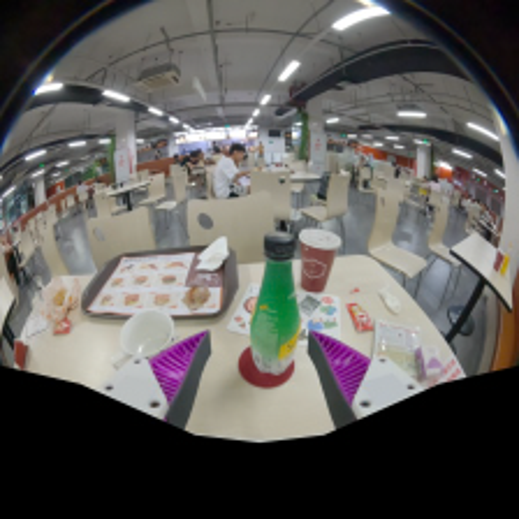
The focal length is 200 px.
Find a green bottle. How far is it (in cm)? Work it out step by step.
Position in the image: (276, 320)
Edges: (258, 303), (295, 303)
Size in the image = 295 - 258 = 37 px
True size: about 3.5 cm
Distance = focal length * true size / size in the image = 200 * 3.5 / 37 = 18.9 cm
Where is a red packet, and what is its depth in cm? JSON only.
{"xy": [360, 320], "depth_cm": 35.3}
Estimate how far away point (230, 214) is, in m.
0.74
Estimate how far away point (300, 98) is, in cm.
448.6
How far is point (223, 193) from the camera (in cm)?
231.5
